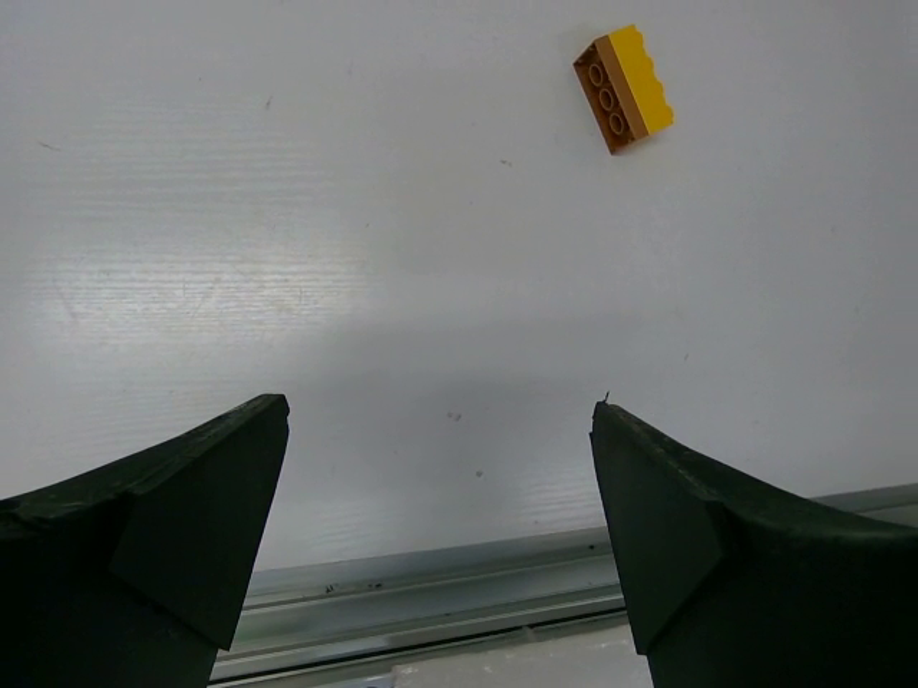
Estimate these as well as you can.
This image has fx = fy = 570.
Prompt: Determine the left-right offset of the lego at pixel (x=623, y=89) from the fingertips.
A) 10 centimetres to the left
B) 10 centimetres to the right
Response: B

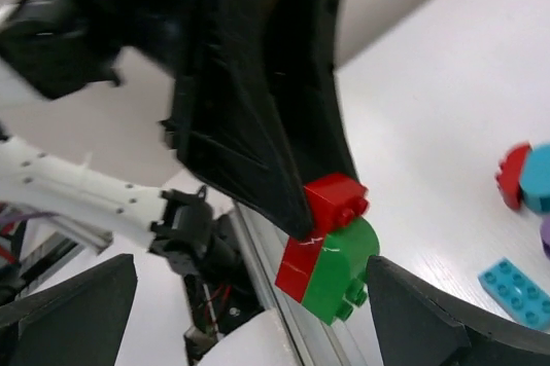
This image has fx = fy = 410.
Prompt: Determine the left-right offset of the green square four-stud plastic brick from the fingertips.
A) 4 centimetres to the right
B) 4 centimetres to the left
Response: A

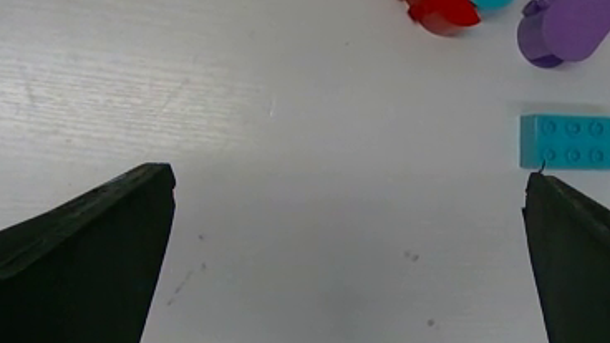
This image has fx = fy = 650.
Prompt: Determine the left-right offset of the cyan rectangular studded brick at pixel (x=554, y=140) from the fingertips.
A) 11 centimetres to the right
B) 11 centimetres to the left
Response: A

